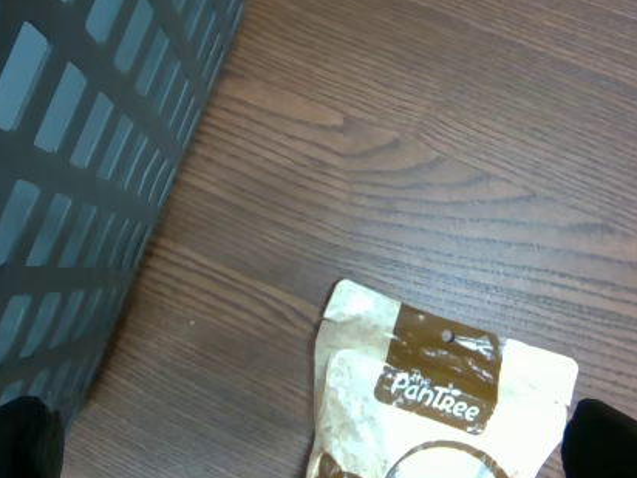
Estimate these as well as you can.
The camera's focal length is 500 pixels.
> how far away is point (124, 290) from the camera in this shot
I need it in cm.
Around 29.5 cm
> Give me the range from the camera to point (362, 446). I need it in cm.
Around 29.2 cm
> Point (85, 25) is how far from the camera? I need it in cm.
Around 15.1 cm
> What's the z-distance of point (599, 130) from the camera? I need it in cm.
Around 33.3 cm
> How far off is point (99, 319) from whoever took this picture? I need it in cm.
Around 27.0 cm
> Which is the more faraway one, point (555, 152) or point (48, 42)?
Point (555, 152)
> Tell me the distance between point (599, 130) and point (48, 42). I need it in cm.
Around 32.4 cm
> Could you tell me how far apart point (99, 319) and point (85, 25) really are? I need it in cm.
Around 16.9 cm
